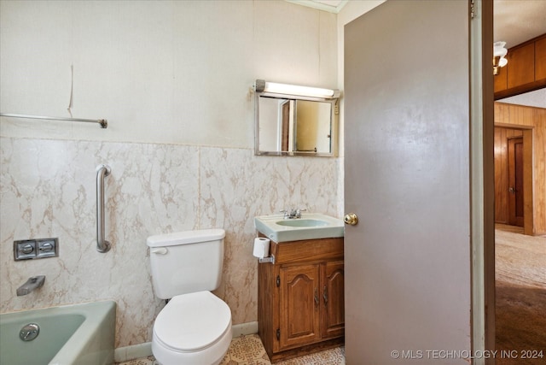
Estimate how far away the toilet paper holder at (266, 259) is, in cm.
153.8
